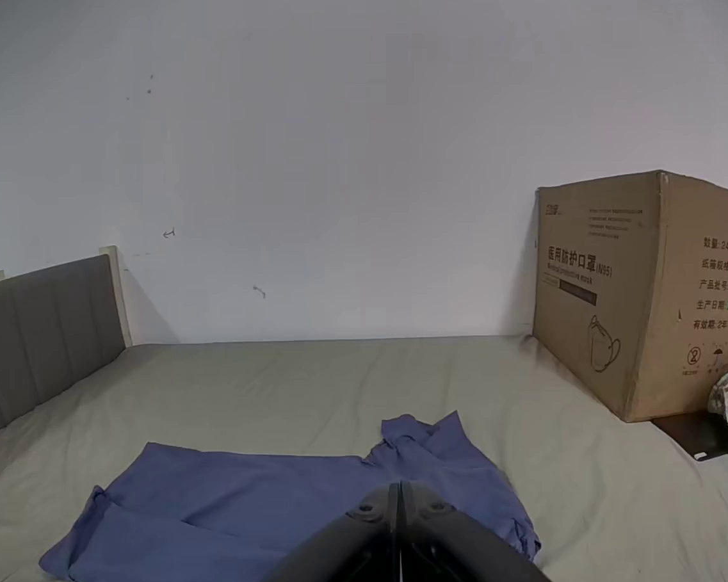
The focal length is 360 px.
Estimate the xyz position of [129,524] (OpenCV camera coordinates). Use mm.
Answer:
(-350, 317, 381)

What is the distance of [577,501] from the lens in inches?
15.38

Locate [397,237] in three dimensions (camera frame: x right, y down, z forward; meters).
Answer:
(0.105, -0.170, 1.138)

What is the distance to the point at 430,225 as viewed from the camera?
1.124 meters

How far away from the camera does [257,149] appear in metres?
1.113

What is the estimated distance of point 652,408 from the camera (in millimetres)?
554

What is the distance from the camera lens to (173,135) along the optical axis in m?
1.115

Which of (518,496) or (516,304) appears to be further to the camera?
(516,304)

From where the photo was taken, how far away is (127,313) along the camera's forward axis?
1248 millimetres

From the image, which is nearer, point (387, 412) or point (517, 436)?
point (517, 436)

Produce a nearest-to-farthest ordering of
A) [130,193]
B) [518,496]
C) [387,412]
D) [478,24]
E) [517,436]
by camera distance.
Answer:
[518,496] < [517,436] < [387,412] < [478,24] < [130,193]

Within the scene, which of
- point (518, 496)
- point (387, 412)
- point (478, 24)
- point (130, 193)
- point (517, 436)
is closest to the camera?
point (518, 496)

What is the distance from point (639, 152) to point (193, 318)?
1716mm

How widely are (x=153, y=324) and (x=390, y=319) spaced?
0.895 meters

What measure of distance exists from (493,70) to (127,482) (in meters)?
1.408

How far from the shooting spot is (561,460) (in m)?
0.489

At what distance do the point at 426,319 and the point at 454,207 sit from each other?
0.378 meters

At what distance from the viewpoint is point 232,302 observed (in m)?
1.216

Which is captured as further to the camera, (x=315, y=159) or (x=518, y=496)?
(x=315, y=159)

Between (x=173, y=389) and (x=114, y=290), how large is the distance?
2.056ft

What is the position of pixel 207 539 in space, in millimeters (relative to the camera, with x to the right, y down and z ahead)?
(-216, 315, 376)

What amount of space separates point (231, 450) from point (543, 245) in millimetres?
1025

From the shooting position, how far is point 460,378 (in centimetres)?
83.5
